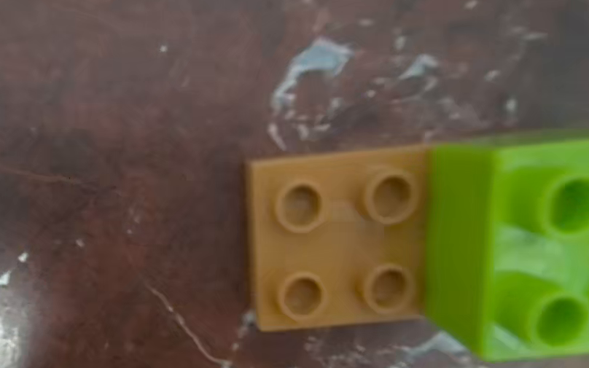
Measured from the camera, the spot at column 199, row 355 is 4.2 inches away.
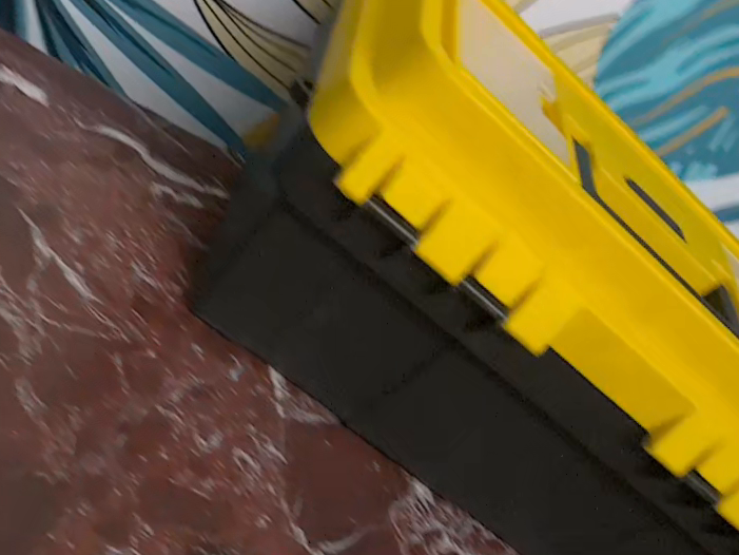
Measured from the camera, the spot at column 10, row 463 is 10.3 inches away.
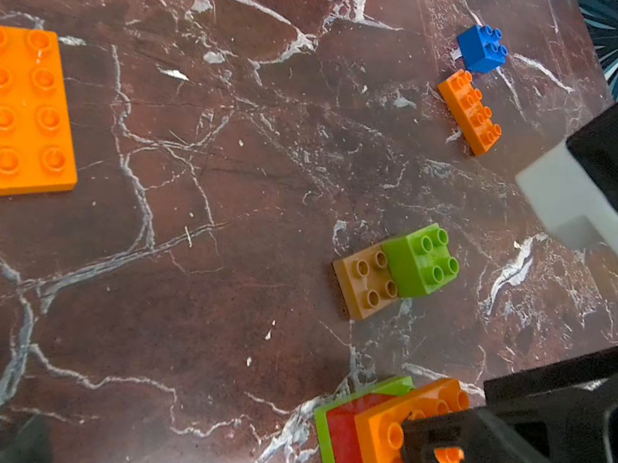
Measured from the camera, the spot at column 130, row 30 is 7.7 inches away.
